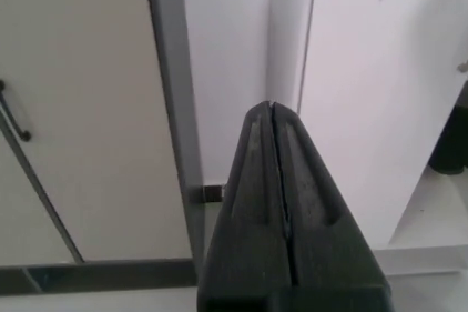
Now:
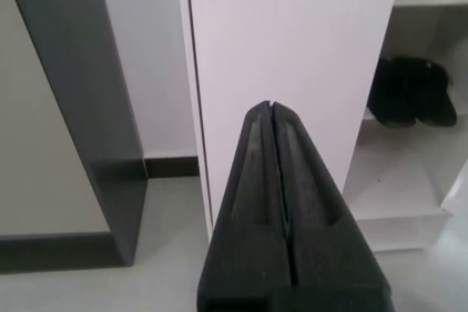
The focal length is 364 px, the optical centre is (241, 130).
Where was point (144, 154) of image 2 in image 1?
[204, 182]
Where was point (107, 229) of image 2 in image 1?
[190, 255]
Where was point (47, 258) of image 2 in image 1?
[127, 277]
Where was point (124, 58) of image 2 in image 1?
[199, 101]
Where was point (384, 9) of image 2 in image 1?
[454, 90]
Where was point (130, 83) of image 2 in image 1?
[200, 122]
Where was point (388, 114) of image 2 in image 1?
[442, 163]
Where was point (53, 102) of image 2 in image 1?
[171, 159]
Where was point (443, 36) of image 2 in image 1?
out of view
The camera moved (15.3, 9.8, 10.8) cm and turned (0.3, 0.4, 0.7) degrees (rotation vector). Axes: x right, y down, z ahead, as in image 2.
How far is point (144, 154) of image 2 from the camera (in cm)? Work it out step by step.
Same point in image 1: (204, 182)
Lens distortion: small
With the camera's turn undone = (204, 182) rotated by (-0.3, -0.4, -0.7) degrees = (202, 184)
Parallax in x = 202 − 144 = 58 px
Pixels from centre = 202 − 241 = -39 px
Depth = (focal length × move right − pixels from centre × move ahead) ÷ parallax = (364 × 15.3 − (-39) × 10.8) ÷ 58 = (5569.2 − (-421.2)) ÷ 58 = 5990.4 ÷ 58 = 103.3 cm
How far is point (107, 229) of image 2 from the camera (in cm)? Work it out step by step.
Same point in image 1: (190, 255)
Lens distortion: small
With the camera's turn undone = (190, 255) rotated by (-0.3, -0.4, -0.7) degrees = (189, 258)
Parallax in x = 189 − 107 = 82 px
Pixels from centre = 189 − 241 = -52 px
Depth = (focal length × move right − pixels from centre × move ahead) ÷ parallax = (364 × 15.3 − (-52) × 10.8) ÷ 82 = (5569.2 − (-561.6)) ÷ 82 = 6130.8 ÷ 82 = 74.8 cm
